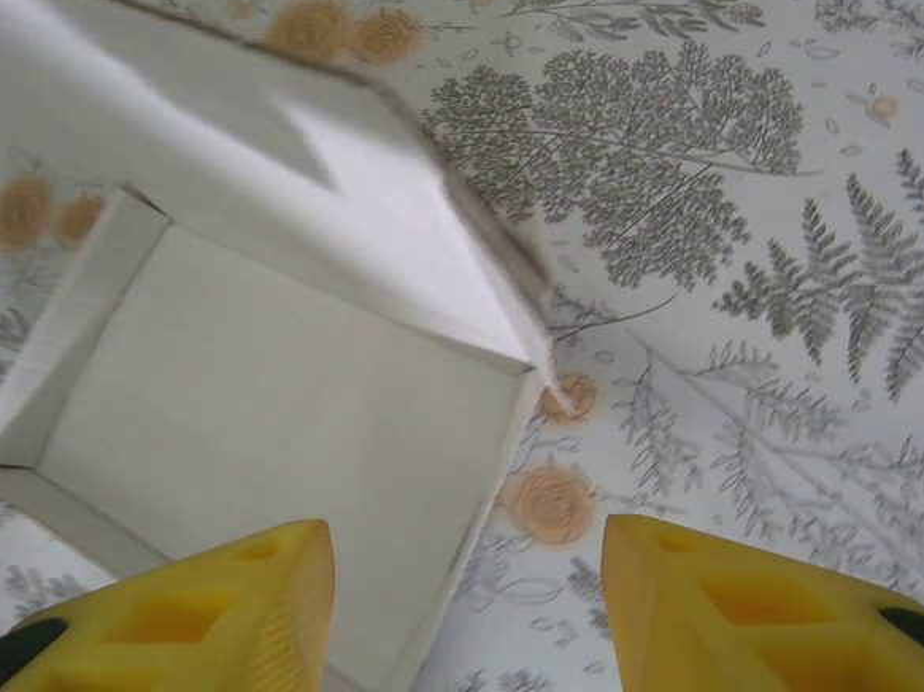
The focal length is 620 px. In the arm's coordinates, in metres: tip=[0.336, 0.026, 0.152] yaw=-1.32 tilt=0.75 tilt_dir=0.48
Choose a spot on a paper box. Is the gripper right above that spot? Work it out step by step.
Paper box: pixel (291, 330)
Spot straight below the gripper: (545, 515)
Error right in the image ≈ -0.104 m
Error up in the image ≈ 0.075 m
Image right, in the arm's axes = (cos(yaw), sin(yaw)) = (cos(-1.32), sin(-1.32)) = (0.248, -0.969)
Image up, in the arm's axes = (-sin(yaw), cos(yaw)) = (0.969, 0.248)
Move = error right × image right + error up × image up = -0.104 × (0.248, -0.969) + 0.075 × (0.969, 0.248) = (0.047, 0.119) m
New position = tip + move = (0.336, 0.026) + (0.047, 0.119) = (0.383, 0.145) m
Length of the move = √(0.047² + 0.119²) = 0.128 m
Lined up (within 0.02 m)? 0.128 ≥ 0.02, so no
